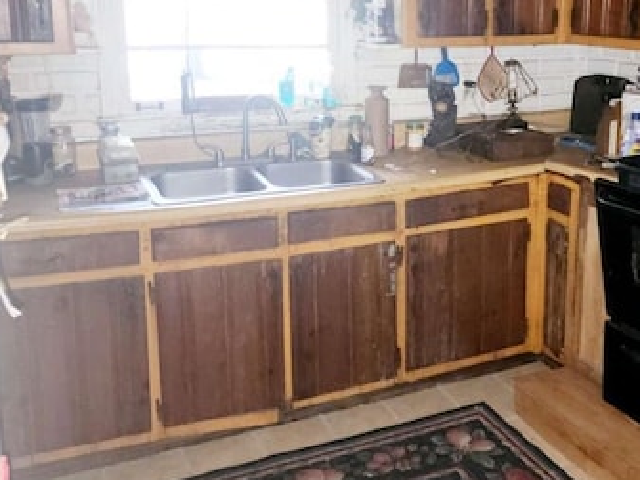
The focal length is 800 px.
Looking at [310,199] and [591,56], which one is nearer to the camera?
[310,199]

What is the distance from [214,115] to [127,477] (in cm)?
134

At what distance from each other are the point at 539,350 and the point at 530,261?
39 centimetres

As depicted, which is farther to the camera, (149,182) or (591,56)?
(591,56)

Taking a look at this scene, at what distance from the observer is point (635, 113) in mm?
2695

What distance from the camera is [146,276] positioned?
263 centimetres

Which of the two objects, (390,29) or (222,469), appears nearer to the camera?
(222,469)

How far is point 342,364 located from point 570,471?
2.86 ft

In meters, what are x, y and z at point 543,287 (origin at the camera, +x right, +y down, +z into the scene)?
(0.90, 0.19, 3.15)

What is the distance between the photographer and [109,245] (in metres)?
2.58

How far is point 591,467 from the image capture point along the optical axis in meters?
2.51

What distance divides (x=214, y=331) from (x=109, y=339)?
1.07 ft

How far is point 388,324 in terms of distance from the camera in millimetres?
2965

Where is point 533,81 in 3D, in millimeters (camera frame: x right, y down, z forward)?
(992, -736, 3576)

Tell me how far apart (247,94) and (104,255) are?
974 millimetres

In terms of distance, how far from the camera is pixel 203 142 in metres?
3.15

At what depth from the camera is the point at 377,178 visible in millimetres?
2913

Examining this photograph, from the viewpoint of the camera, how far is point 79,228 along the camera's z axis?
8.29 feet

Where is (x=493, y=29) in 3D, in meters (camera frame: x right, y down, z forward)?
(0.72, -0.87, 3.19)

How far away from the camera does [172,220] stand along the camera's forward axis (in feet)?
8.54

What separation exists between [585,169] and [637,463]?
1051 mm
